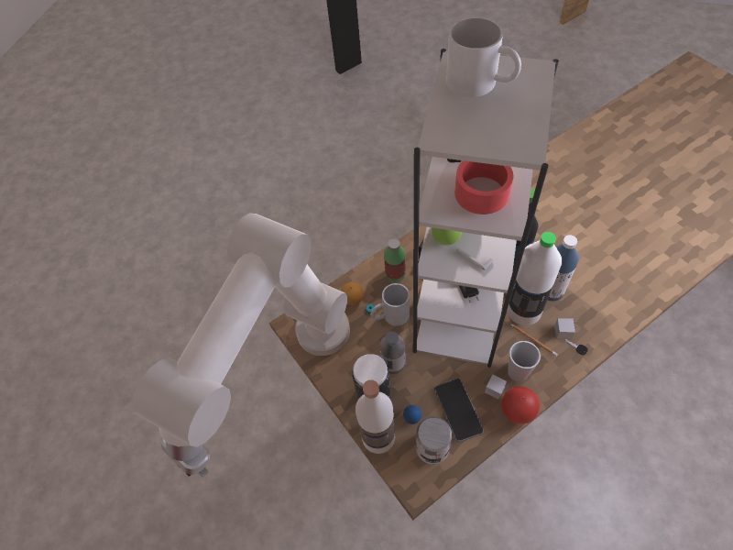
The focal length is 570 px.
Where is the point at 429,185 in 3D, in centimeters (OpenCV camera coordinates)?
(11.2, -16.0, 102.0)

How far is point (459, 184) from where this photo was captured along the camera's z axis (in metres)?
0.957

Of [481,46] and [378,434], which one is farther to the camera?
[378,434]

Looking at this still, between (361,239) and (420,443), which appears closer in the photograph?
(420,443)

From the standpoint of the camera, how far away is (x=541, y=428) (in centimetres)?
219.1

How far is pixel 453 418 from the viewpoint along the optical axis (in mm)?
1308

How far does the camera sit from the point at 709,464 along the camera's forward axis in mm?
2080

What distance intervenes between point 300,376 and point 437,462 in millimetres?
1205

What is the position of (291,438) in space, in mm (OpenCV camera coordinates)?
(-293, 641, 2234)

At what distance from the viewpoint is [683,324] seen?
238.5cm

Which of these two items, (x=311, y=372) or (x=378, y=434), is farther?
(x=311, y=372)

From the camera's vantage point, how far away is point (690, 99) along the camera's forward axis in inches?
71.99

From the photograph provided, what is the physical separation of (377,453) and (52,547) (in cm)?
152.9

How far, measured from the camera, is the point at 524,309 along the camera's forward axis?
1.371 m

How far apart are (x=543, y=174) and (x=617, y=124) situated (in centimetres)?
116.4

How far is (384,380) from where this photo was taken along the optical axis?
4.087ft

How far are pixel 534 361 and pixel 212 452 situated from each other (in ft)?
4.712

